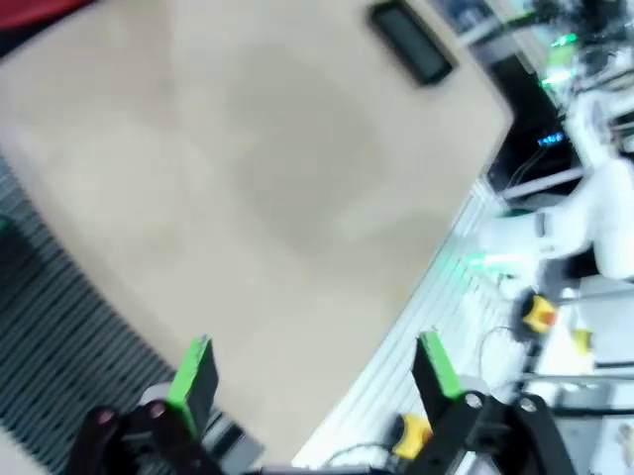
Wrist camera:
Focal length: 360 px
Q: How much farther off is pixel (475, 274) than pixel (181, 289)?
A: 17.2 inches
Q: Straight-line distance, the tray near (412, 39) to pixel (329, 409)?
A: 25.2 inches
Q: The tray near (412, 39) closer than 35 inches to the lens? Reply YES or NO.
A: YES
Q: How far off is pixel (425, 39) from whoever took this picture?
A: 24.1 inches
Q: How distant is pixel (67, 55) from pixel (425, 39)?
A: 24.5 inches
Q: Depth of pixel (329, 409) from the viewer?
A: 15.6 inches
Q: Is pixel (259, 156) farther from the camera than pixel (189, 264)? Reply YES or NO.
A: YES
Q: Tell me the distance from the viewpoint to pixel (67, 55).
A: 12.4 inches
